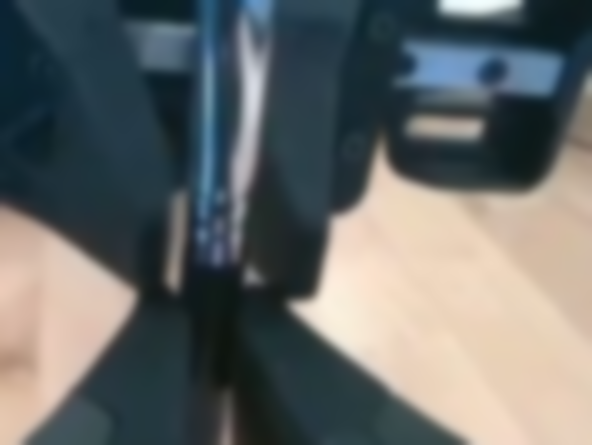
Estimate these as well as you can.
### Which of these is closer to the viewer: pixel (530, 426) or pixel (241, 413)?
Pixel (241, 413)

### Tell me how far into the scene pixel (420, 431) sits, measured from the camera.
7.2 cm

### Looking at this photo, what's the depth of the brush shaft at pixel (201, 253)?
10.2 cm

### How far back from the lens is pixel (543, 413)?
34.4 cm

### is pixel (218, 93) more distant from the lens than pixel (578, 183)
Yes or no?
No

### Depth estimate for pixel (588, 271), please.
42.1 cm

